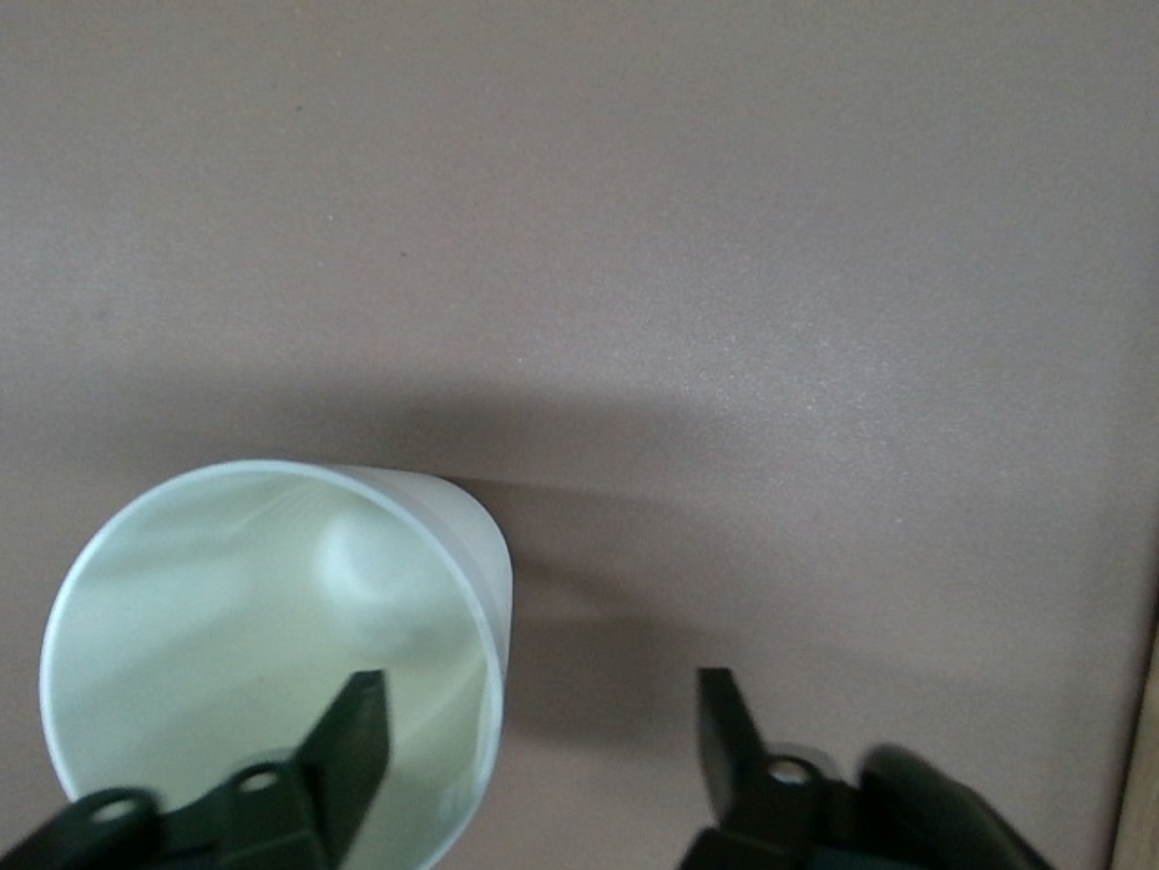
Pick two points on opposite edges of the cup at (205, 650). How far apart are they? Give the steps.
Physical size: about 7.4 cm
Edge pixels: (46, 633), (502, 684)
Apparent size = sqrt((502 - 46)^2 + (684 - 633)^2) = 459 px
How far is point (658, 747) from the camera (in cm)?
19.0
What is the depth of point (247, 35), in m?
0.19
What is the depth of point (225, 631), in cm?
14.7
